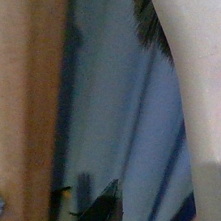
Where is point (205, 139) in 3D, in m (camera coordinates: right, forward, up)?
(0.023, 0.076, -0.007)

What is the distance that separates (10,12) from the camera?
0.387 meters

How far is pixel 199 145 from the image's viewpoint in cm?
7.7

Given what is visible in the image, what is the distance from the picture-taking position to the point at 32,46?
1.315ft

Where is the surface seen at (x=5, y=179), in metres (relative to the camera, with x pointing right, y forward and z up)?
(-0.146, 0.479, -0.098)

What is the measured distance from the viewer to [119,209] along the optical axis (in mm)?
95

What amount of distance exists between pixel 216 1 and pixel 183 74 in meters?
0.020

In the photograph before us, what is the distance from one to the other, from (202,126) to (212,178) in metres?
0.013

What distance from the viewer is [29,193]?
0.481 m

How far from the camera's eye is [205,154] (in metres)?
0.075

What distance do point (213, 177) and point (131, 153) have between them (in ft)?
2.327

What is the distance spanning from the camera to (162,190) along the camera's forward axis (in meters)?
0.784

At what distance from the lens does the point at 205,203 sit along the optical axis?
7.3 cm

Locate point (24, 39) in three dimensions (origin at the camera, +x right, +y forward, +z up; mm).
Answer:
(-97, 390, 82)

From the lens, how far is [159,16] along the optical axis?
0.096 metres

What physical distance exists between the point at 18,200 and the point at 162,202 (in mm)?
404
